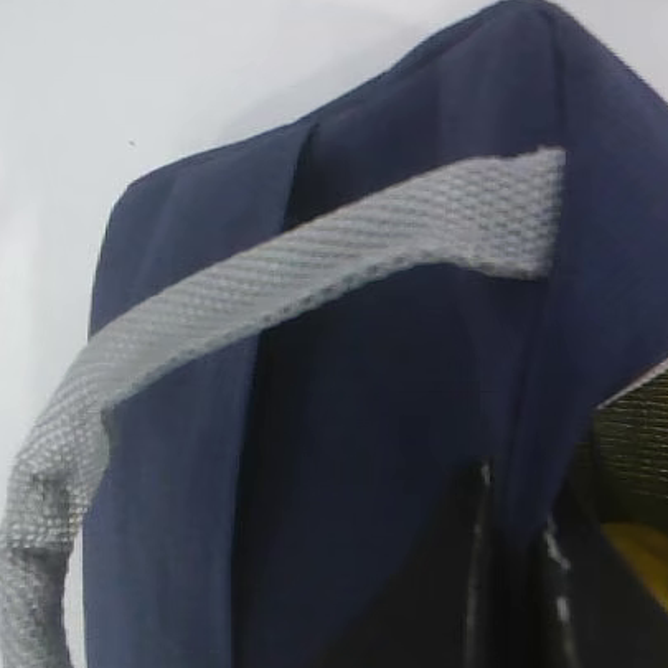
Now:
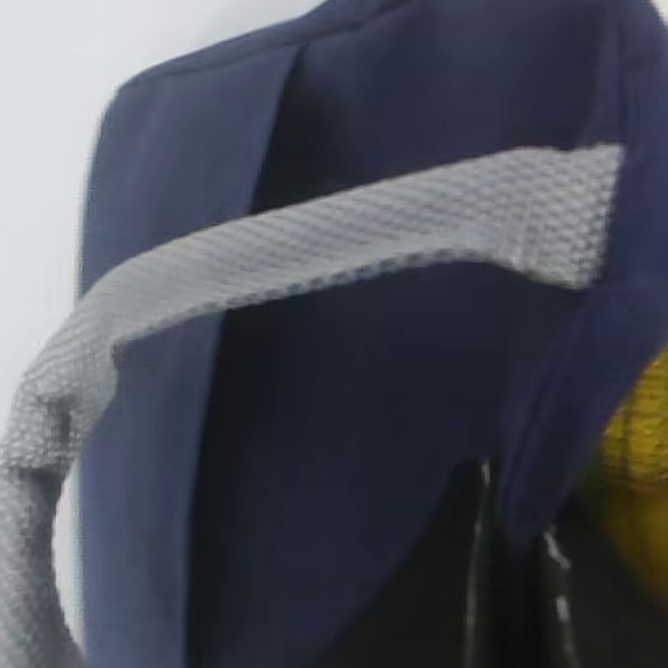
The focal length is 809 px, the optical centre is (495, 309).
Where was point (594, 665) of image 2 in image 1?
on the gripper
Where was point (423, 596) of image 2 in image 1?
on the gripper
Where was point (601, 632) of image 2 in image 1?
on the gripper
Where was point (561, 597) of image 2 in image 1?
on the gripper
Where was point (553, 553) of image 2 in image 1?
on the gripper
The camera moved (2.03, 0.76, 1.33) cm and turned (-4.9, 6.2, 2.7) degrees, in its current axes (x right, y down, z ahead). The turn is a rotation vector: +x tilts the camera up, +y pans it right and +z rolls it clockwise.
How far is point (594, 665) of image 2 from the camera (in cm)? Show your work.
Same point in image 1: it moves with the camera, so can't triangulate
Depth ~ 7.0 cm
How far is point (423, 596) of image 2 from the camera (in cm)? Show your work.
Same point in image 1: it moves with the camera, so can't triangulate
Depth ~ 8.2 cm
